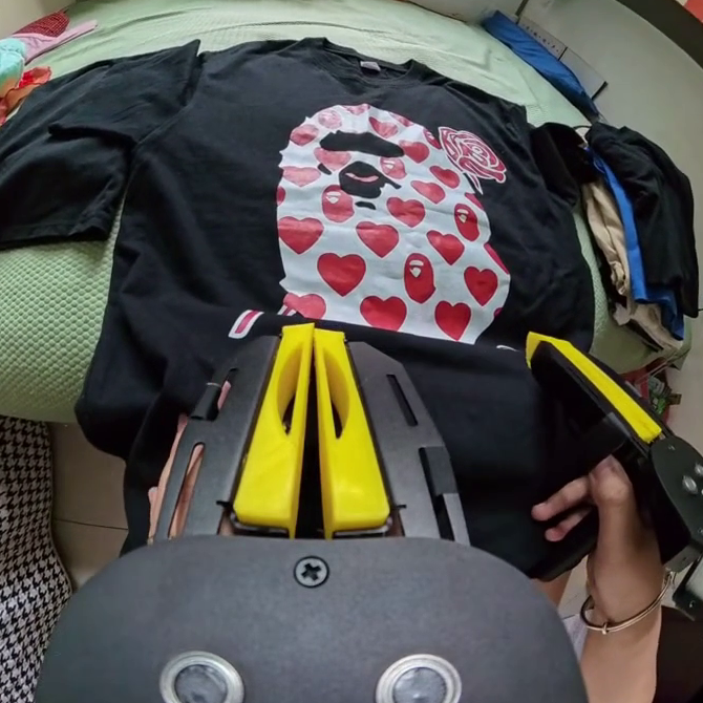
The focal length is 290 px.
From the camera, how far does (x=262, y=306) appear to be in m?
0.239

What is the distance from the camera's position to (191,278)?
22.8cm

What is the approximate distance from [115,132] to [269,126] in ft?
0.596

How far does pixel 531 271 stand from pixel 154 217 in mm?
421

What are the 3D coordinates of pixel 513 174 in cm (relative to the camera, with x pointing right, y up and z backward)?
(24.8, 25.9, -35.9)

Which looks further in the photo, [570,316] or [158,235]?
[570,316]

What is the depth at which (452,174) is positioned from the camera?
0.338 meters

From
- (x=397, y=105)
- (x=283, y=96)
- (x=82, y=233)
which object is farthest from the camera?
(x=397, y=105)

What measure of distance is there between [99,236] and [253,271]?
0.551 feet

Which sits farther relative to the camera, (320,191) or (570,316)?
(570,316)

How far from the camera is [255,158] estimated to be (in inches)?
10.53

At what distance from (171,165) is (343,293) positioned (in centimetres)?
22.7

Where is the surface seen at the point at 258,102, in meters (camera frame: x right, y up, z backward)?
(-0.111, 0.326, -0.288)

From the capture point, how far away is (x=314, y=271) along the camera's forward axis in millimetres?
254

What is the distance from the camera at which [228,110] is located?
0.270 metres

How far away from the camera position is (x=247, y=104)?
0.281m

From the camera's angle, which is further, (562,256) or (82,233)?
(562,256)

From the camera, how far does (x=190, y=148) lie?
9.48 inches

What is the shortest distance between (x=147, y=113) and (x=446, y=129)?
0.410 meters

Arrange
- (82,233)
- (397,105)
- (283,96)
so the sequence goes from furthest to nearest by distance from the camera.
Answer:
(397,105), (283,96), (82,233)

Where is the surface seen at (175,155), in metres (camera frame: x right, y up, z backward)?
(-0.180, 0.209, -0.233)

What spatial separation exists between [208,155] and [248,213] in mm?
94

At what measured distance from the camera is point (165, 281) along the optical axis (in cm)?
22.2
